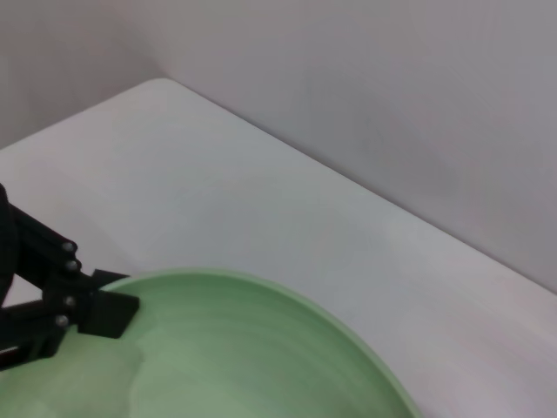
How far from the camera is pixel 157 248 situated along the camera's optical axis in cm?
47.8

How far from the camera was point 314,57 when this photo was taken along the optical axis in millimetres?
469

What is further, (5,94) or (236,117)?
(5,94)

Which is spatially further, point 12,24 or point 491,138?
point 12,24

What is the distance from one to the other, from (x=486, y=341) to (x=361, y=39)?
0.253 meters

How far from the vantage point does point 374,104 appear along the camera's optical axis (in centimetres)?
45.6

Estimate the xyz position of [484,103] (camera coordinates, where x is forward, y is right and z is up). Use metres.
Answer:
(0.379, 0.143, 0.076)

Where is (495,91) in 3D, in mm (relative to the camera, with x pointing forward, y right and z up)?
(368, 146, 82)

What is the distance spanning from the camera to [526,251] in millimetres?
436

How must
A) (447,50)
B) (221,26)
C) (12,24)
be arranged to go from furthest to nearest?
(12,24), (221,26), (447,50)

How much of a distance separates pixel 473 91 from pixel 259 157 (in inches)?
9.96

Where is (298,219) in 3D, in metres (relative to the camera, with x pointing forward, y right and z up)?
(0.501, 0.014, -0.008)

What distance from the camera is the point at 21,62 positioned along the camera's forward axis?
41.17 inches

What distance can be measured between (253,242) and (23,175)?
0.269 metres

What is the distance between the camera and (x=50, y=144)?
23.76 inches

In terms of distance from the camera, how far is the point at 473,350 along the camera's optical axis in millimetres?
399

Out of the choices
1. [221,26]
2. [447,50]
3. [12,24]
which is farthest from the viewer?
[12,24]

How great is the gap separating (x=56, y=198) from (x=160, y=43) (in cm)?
23.0

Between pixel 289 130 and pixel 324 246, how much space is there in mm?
152

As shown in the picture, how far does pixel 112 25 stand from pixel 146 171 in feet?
0.838

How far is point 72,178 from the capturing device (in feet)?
1.824

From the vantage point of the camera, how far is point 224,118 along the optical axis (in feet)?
2.053

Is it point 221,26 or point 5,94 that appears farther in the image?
point 5,94
